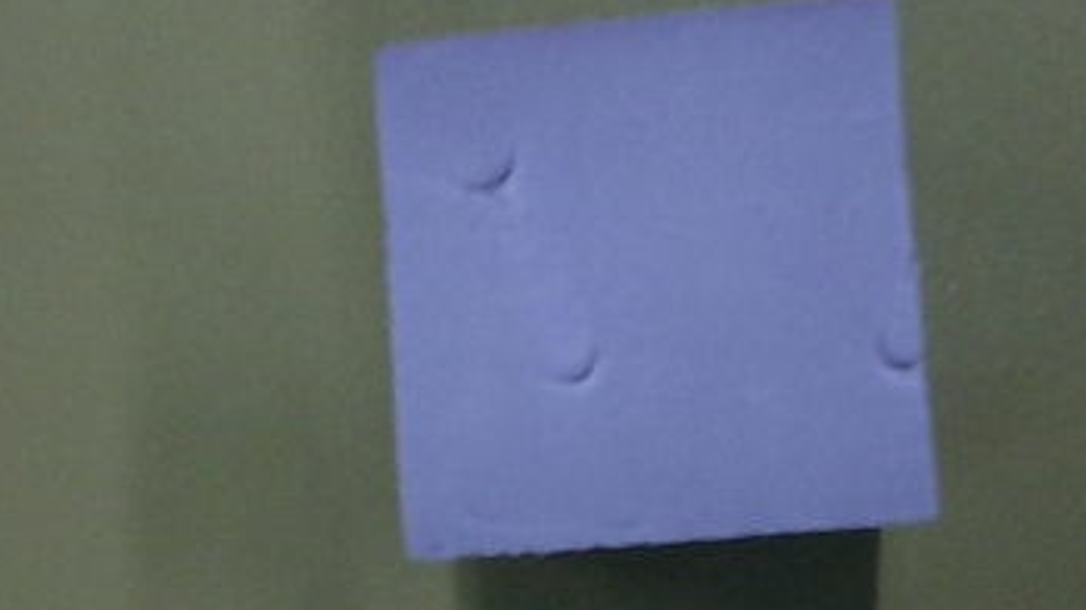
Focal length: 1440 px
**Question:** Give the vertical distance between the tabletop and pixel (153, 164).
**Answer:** 0 millimetres

